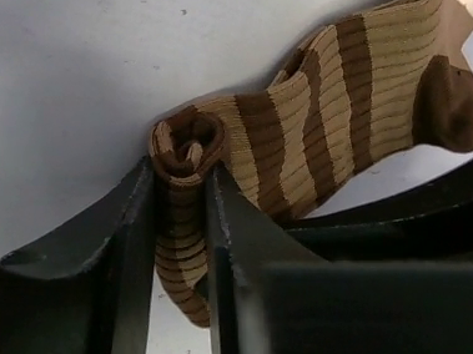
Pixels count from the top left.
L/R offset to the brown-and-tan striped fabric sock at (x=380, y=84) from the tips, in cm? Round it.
Right: 8 centimetres
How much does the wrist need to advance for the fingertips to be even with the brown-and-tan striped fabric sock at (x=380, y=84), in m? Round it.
0.05 metres
